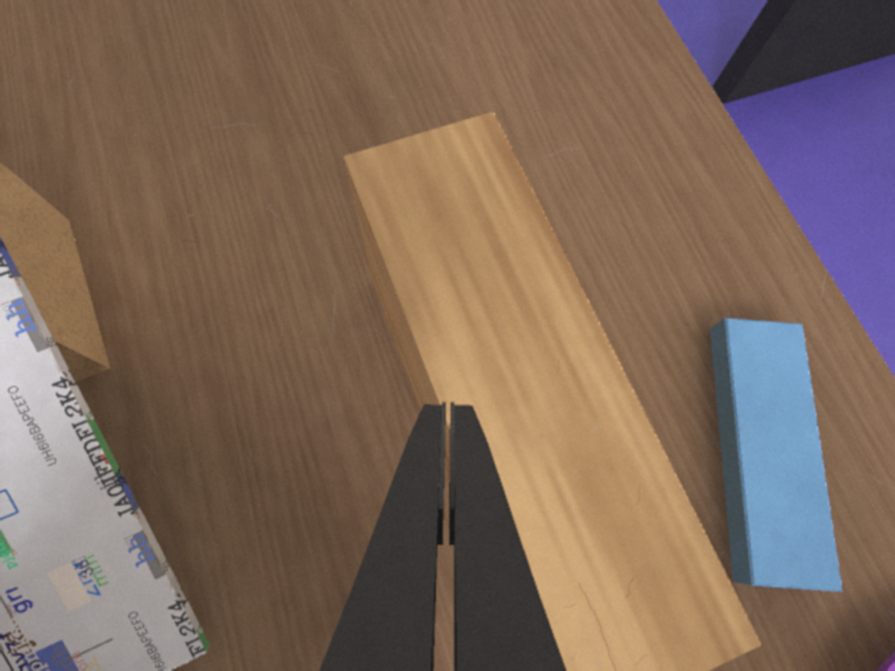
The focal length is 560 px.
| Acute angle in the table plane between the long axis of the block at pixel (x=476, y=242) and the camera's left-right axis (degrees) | 69 |
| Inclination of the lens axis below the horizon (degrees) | 71 |
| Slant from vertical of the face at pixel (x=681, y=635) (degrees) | 90 |
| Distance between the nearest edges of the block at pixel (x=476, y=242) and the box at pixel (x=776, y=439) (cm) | 4.0 |
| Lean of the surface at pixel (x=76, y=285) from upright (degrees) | 0 |
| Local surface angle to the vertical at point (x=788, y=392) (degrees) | 90 |
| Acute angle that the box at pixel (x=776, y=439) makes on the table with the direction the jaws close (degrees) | 87 |
